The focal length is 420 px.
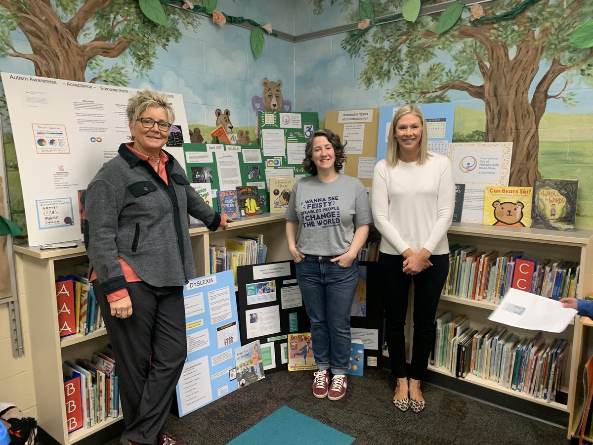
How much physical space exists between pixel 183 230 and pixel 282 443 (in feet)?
3.73

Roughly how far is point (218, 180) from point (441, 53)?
1.67 meters

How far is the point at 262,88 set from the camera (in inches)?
129

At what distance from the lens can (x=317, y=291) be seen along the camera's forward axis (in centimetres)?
242

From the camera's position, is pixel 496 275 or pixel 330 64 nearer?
pixel 496 275

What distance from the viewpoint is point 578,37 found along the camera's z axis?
7.32 ft

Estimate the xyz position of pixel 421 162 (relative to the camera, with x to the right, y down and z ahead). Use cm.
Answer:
(66, -32, 220)

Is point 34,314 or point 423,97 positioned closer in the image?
point 34,314

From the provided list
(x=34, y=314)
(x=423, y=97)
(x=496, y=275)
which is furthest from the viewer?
(x=423, y=97)

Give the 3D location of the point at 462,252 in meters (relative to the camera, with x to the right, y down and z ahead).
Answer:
(0.99, 0.18, 2.50)

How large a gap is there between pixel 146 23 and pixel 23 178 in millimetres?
1193

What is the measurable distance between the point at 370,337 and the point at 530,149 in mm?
1507

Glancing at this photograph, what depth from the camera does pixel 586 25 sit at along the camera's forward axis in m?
2.20

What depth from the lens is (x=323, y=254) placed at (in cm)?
233

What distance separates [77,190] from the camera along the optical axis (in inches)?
80.2

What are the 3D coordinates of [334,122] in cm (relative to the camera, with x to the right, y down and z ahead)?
(29, -76, 317)

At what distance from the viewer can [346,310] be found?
2400mm

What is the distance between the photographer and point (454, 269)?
2.51m

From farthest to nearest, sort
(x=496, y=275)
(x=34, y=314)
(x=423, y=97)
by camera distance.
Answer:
(x=423, y=97), (x=496, y=275), (x=34, y=314)

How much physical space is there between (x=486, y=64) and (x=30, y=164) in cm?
255

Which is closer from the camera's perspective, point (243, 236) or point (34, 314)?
point (34, 314)

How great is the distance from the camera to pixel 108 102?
7.21ft

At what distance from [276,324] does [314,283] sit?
55 centimetres
